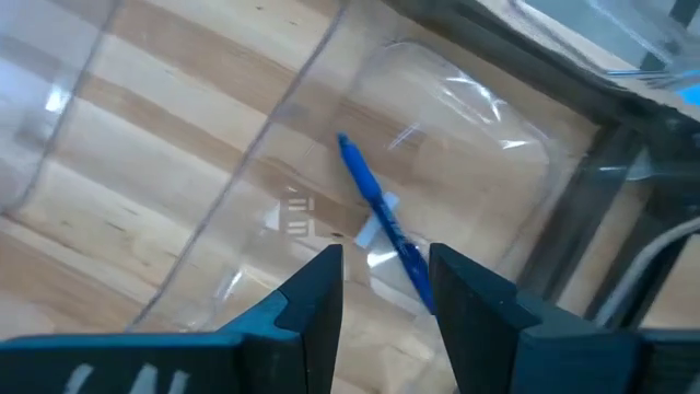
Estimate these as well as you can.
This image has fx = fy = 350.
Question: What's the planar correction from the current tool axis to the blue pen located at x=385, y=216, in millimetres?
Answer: Go 7 millimetres to the right and 34 millimetres down.

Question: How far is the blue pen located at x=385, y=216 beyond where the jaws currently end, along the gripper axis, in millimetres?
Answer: Estimated 110 millimetres.

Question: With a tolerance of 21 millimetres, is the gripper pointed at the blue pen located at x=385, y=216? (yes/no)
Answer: No.

